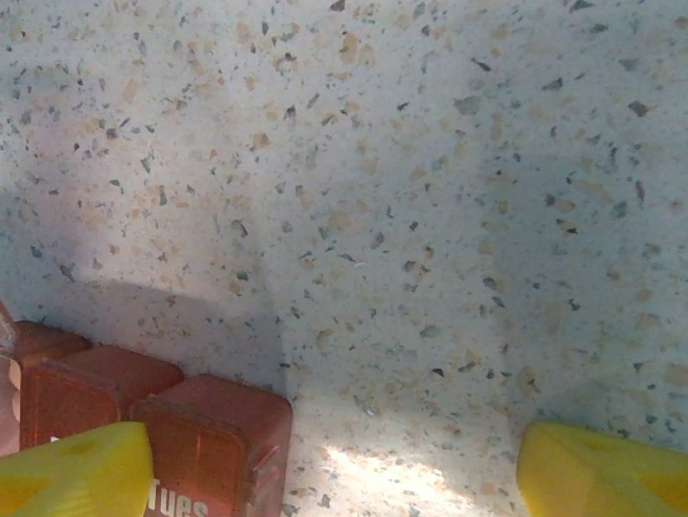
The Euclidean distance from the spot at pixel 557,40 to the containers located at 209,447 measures 0.09 m.
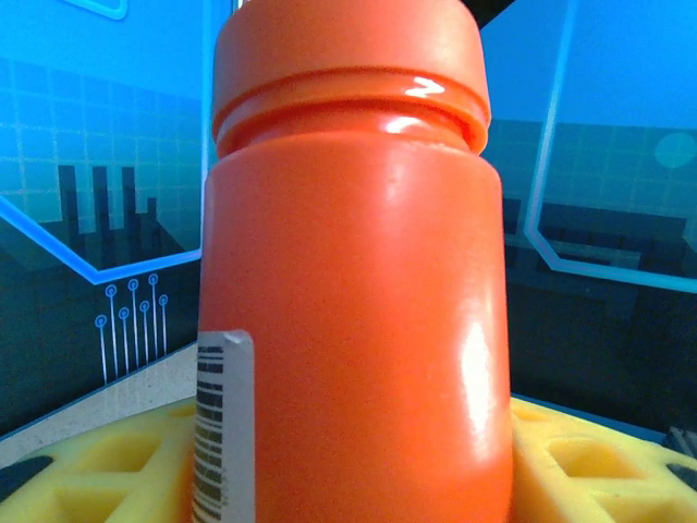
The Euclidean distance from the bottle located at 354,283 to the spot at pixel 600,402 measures 0.71 m.
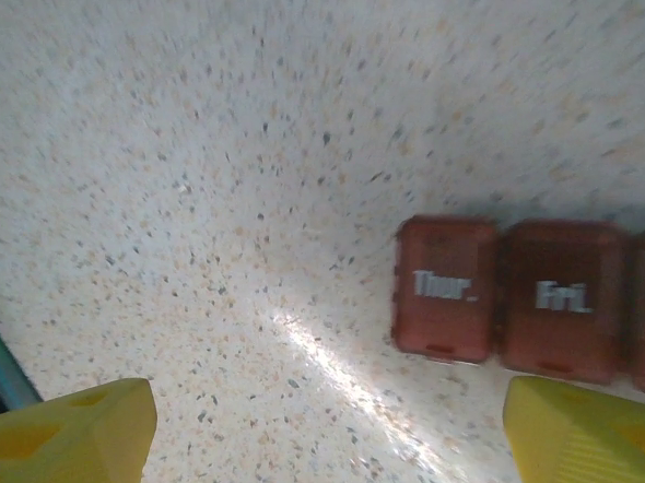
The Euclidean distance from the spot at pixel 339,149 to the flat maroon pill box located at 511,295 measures 0.08 m.
